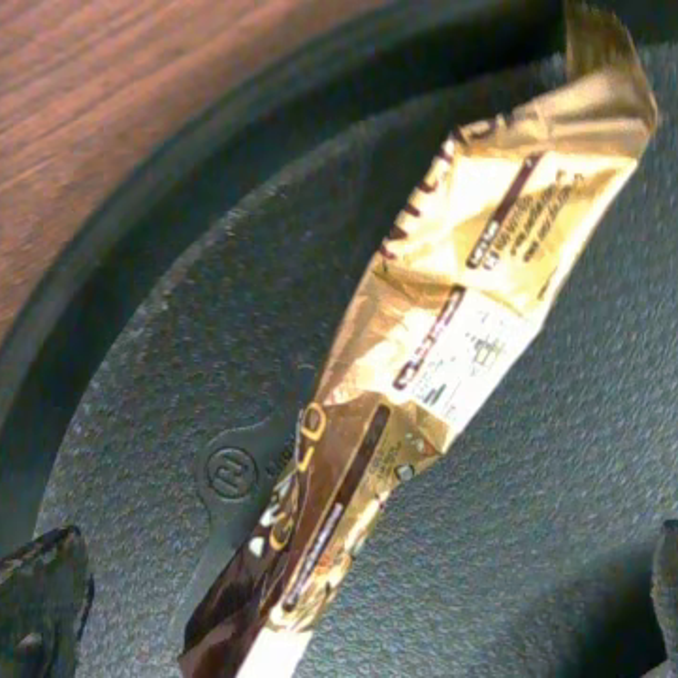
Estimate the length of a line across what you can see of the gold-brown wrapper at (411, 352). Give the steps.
True size ≈ 3.6 cm
Edges: (347, 314), (486, 398)
Apparent size = √((486 - 347)² + (398 - 314)²) = 162 px
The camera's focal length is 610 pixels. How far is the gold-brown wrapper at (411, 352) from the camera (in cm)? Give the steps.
Depth = focal length · true size / apparent size = 610 · 3.6 / 162 = 13.6 cm
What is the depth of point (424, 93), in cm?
14.6
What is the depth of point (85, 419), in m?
0.164
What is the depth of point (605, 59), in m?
0.131
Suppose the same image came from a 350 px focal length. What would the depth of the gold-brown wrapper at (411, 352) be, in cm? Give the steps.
Depth = focal length · true size / apparent size = 350 · 3.6 / 162 = 7.8 cm
